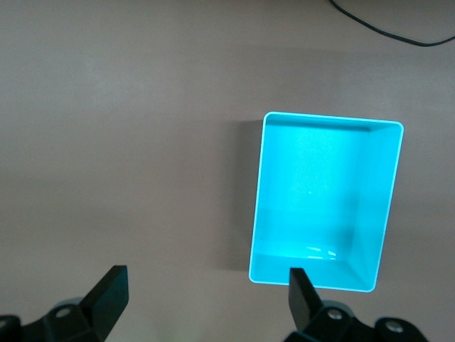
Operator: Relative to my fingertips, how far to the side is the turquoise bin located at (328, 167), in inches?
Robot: 8.4 right
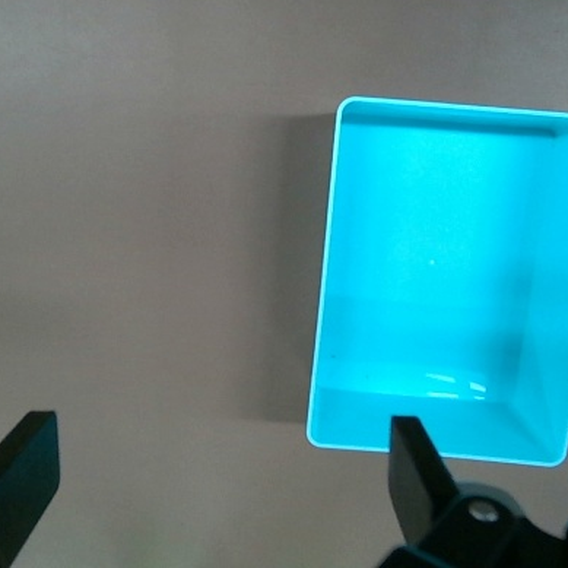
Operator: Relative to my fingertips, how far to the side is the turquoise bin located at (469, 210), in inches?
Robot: 8.4 right
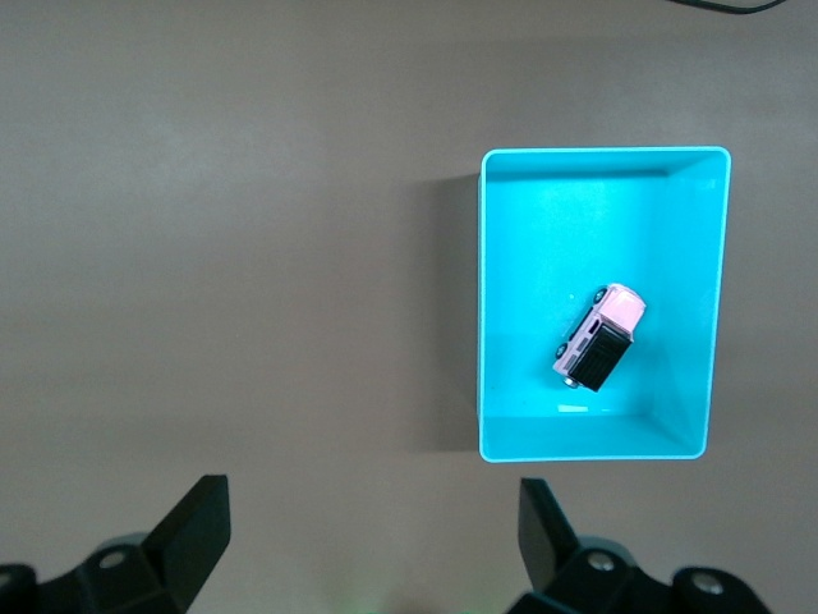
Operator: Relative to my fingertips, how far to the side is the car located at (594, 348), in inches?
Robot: 8.0 right
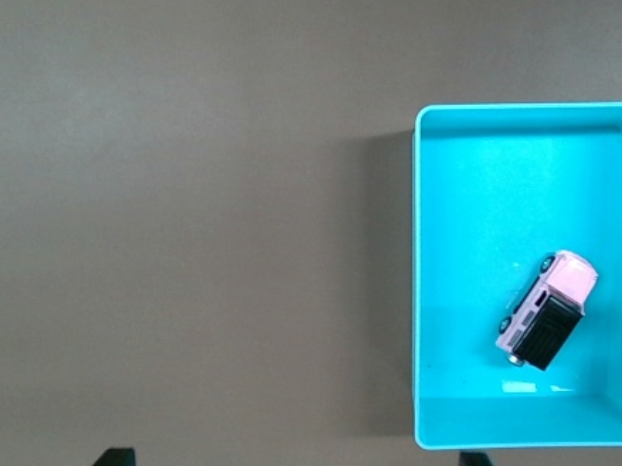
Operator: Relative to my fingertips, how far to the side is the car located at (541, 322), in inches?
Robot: 8.1 right
